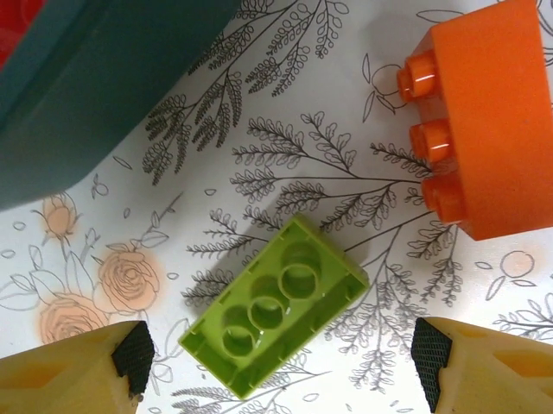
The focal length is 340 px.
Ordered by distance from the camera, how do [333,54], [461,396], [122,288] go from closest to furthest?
[461,396]
[333,54]
[122,288]

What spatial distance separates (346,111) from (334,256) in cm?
4.5

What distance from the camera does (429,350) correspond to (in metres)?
0.085

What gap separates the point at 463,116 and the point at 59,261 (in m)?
0.155

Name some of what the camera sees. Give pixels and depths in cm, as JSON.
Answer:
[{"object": "lime lego", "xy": [275, 306], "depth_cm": 11.5}]

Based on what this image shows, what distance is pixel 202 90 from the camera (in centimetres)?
11.4

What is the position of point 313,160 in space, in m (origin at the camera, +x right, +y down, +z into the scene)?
(0.011, -0.015, 0.111)

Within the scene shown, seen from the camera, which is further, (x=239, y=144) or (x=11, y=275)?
(x=11, y=275)

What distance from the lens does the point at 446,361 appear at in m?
0.078

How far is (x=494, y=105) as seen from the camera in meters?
0.069

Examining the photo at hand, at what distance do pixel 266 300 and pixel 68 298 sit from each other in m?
0.092

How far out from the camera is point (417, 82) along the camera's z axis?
7.5 centimetres

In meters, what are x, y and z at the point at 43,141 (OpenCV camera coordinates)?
(-0.052, -0.015, 0.074)

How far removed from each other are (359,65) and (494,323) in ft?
0.306

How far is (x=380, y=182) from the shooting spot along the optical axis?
10.7cm

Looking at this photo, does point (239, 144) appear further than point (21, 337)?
No

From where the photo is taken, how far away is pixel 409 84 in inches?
3.21

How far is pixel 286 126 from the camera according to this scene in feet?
0.361
